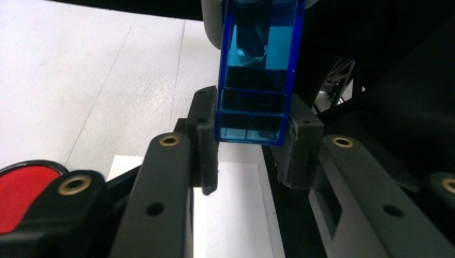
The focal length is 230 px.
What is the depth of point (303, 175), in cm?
9.3
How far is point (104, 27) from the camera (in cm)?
40.2
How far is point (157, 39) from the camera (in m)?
0.41
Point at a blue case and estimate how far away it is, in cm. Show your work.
Location: (263, 22)
Edges: (220, 66), (294, 73)
Size in pixels = sqrt((294 - 220)^2 + (73 - 66)^2) = 74 px
Actual size ≈ 2.9 cm
Depth = focal length * actual size / size in pixels = 230 * 2.9 / 74 = 9.0 cm
